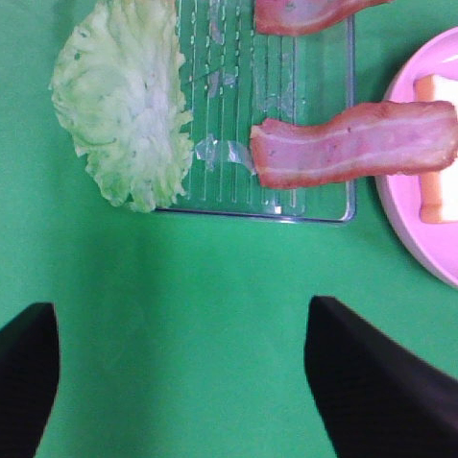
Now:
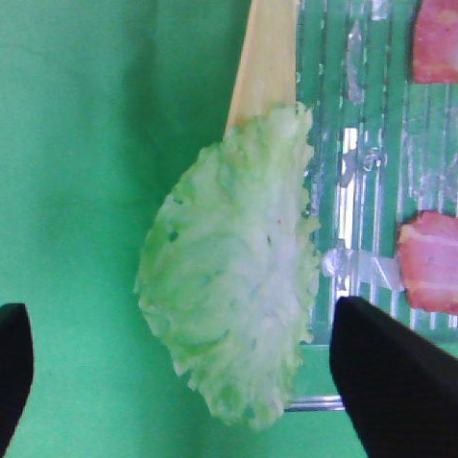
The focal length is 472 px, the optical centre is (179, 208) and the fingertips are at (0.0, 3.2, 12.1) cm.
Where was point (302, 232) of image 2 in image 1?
[175, 104]
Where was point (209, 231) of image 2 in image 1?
[102, 62]
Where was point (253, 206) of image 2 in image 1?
[133, 55]
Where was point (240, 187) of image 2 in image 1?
[124, 37]
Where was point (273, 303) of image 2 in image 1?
[148, 131]
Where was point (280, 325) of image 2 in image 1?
[154, 149]
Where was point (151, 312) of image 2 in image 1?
[60, 108]
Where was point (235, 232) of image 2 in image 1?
[120, 69]
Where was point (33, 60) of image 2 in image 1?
out of view
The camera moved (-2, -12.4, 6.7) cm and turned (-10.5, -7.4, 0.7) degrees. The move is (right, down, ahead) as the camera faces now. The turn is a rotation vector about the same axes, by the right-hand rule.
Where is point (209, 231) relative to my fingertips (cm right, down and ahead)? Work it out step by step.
Same point in image 1: (102, 62)
Lens distortion: small
With the camera's turn undone = (102, 62) rotated by (10.5, 7.4, -0.7) degrees = (158, -36)
Shift in y = -36 - 231 = -267 px
Pixels from centre = -36 - 208 = -244 px
Depth = (focal length * move down - pixels from centre * move ahead) / shift = (472 * (-12.4) - (-244) * 6.7) / (-267) = (-5852.8 - (-1634.8)) / (-267) = -4218 / (-267) = 15.8 cm
Right of the camera = (x - centre x) * depth / focal length = (209 - 179) * 15.8 / 472 = 1.0 cm
Down from the camera = (y - centre y) * depth / focal length = (231 - 208) * 15.8 / 472 = 0.8 cm
From the fingertips = (right, down, depth) - fingertips = (1.0, 0.8, 15.8) - (0.0, 3.2, 12.1) = (1.0, -2.4, 3.7) cm
Is that point where the fingertips would close? no
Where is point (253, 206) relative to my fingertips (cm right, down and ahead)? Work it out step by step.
Same point in image 1: (133, 55)
Lens distortion: small
With the camera's turn undone = (133, 55) rotated by (10.5, 7.4, -0.7) degrees = (190, -47)
Shift in y = -47 - 206 = -253 px
Pixels from centre = -47 - 208 = -255 px
Depth = (focal length * move down - pixels from centre * move ahead) / shift = (472 * (-12.4) - (-255) * 6.7) / (-253) = (-5852.8 - (-1708.5)) / (-253) = -4144.3 / (-253) = 16.4 cm
Right of the camera = (x - centre x) * depth / focal length = (253 - 179) * 16.4 / 472 = 2.6 cm
Down from the camera = (y - centre y) * depth / focal length = (206 - 208) * 16.4 / 472 = -0.1 cm
From the fingertips = (right, down, depth) - fingertips = (2.6, -0.1, 16.4) - (0.0, 3.2, 12.1) = (2.6, -3.3, 4.3) cm
Is that point where the fingertips would close? no
